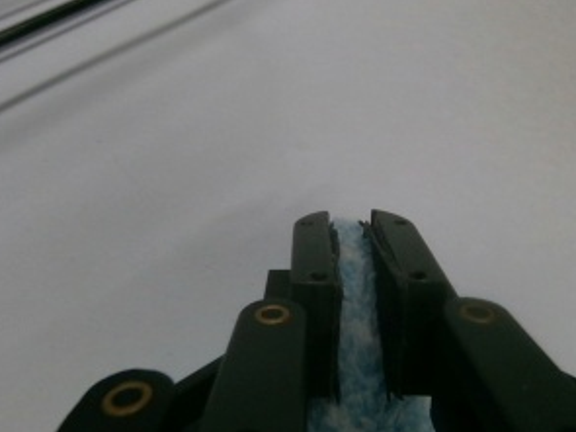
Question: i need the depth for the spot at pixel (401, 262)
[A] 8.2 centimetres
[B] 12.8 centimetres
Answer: [A]

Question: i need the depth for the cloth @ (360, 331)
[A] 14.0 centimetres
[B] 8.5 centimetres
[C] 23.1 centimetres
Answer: [B]

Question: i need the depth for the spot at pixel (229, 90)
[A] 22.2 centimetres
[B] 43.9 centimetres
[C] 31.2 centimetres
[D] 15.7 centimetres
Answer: [D]

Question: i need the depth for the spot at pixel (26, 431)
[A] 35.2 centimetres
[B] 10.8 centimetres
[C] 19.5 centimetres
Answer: [B]

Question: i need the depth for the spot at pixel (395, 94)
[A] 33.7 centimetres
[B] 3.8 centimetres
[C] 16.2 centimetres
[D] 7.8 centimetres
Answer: [C]

